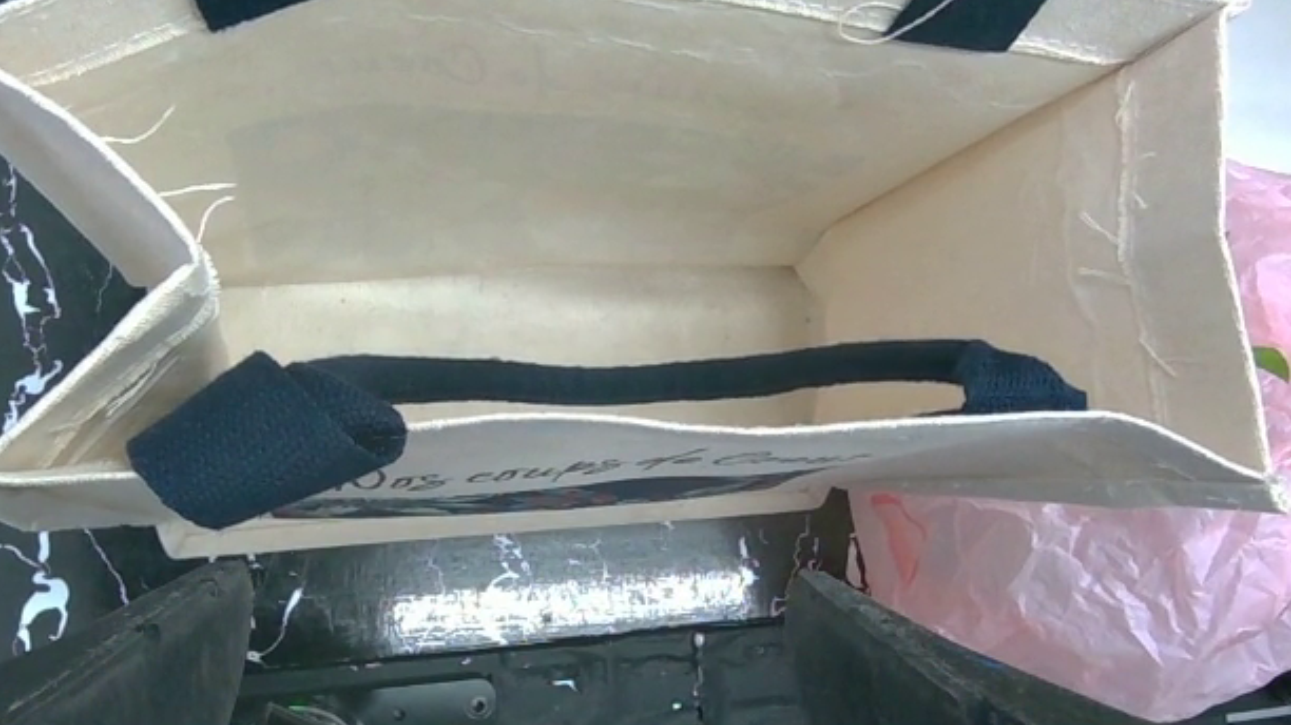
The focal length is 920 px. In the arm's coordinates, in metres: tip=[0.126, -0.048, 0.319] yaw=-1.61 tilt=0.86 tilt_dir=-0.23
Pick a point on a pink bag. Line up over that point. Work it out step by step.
Pink bag: pixel (1127, 576)
Going straight down, the gripper lands at: (389, 494)
Offset right in the picture ≈ 0.257 m
Offset up in the picture ≈ -0.025 m
Picture right, in the arm's axes = (cos(yaw), sin(yaw)) = (cos(-1.61), sin(-1.61)) = (-0.039, -0.999)
Picture up, in the arm's axes = (-sin(yaw), cos(yaw)) = (0.999, -0.039)
Move = offset right × picture right + offset up × picture up = 0.257 × (-0.039, -0.999) + (-0.025) × (0.999, -0.039) = (-0.035, -0.256) m
Goal = tip + move = (0.126, -0.048) + (-0.035, -0.256) = (0.091, -0.304) m
Distance to move = √((-0.035)² + (-0.256)²) = 0.258 m
Lined up before the move (within 0.02 m)? 0.258 ≥ 0.02, so no
